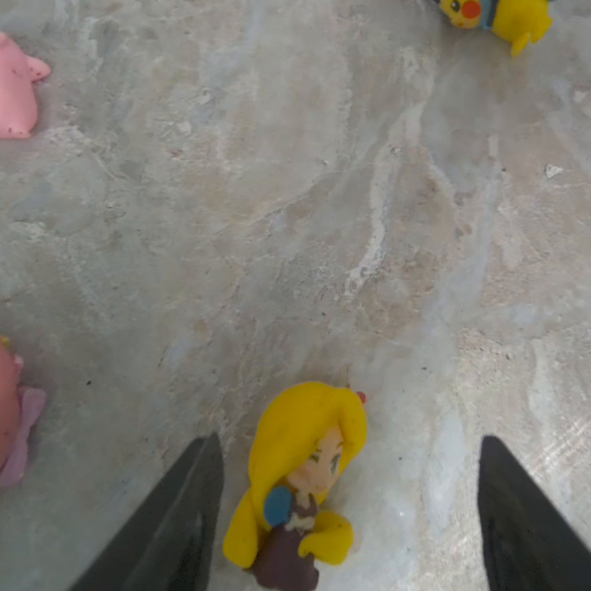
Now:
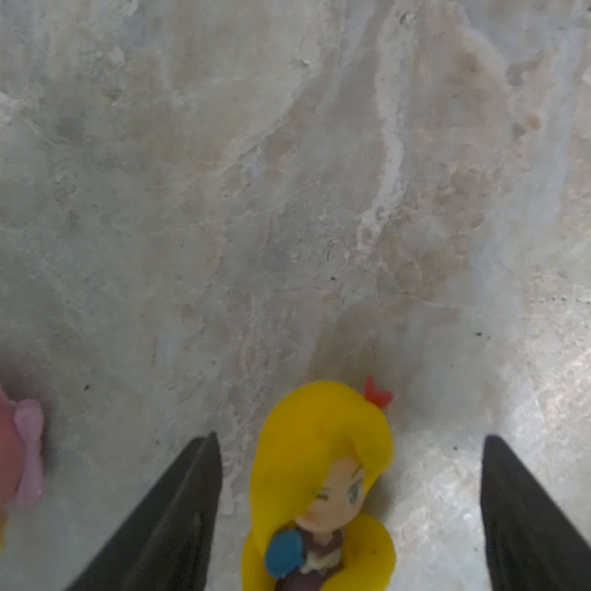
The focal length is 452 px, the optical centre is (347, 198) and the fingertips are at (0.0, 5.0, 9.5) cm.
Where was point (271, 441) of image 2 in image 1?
[280, 408]
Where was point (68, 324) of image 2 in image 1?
[86, 323]
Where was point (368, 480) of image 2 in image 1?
[343, 461]
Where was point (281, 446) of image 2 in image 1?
[292, 410]
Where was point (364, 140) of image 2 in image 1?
[359, 220]
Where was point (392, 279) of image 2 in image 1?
[367, 320]
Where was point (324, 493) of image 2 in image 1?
[316, 454]
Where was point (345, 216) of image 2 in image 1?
[338, 269]
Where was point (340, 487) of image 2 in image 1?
[327, 453]
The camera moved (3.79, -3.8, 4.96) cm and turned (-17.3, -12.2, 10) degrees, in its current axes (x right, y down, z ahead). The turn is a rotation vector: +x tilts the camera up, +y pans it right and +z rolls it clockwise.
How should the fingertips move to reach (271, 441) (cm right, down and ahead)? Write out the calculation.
In image 1: (280, 408)
Lens distortion: small
With the camera's turn undone = (280, 408) rotated by (17.3, 12.2, -10) degrees = (401, 258)
Parallax in y = 258 - 441 = -183 px
Pixels from centre = 258 - 198 = 60 px
Depth = (focal length * move down - pixels from centre * move ahead) / parallax = (452 * (-3.8) - 60 * 4.96) / (-183) = (-1717.6 - 297.6) / (-183) = -2015.2 / (-183) = 11.0 cm
Right of the camera ~ -1.9 cm
Down from the camera ~ 5.5 cm
From the fingertips = (right, down, depth) - fingertips = (-1.9, 5.5, 11.0) - (0.0, 5.0, 9.5) = (-1.9, 0.5, 1.5) cm
Would closing now pinch that exact spot? maybe
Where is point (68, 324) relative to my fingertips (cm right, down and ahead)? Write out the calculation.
In image 1: (86, 323)
Lens distortion: small
With the camera's turn undone = (86, 323) rotated by (17.3, 12.2, -10) degrees = (221, 209)
Parallax in x = 221 - 68 = 153 px
Pixels from centre = 221 - 347 = -126 px
Depth = (focal length * move right - pixels from centre * move ahead) / parallax = (452 * 3.79 - (-126) * 4.96) / 153 = (1713.08 - (-624.96)) / 153 = 2338.04 / 153 = 15.3 cm
Right of the camera ~ -9.5 cm
Down from the camera ~ 4.0 cm
From the fingertips = (right, down, depth) - fingertips = (-9.5, 4.0, 15.3) - (0.0, 5.0, 9.5) = (-9.5, -1.0, 5.8) cm
Would closing now pinch that exact spot? no
